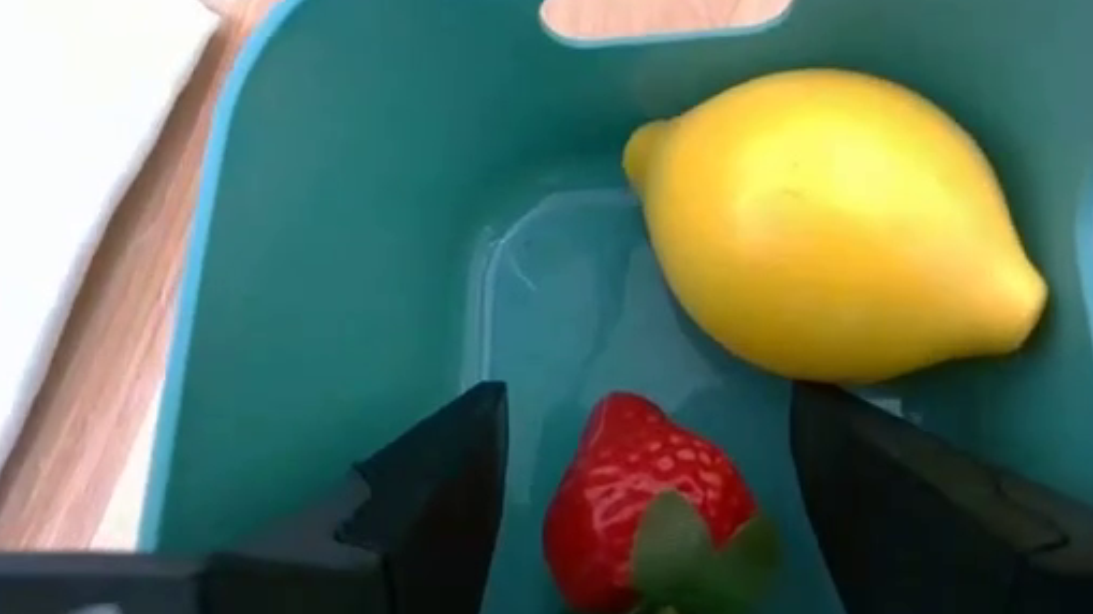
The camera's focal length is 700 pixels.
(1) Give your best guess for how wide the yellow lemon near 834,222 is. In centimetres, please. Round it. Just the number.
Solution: 4
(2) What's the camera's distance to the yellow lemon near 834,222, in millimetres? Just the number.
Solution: 85
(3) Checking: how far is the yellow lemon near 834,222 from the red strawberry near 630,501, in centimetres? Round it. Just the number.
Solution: 4
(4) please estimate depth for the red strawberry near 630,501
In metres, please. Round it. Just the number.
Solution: 0.09
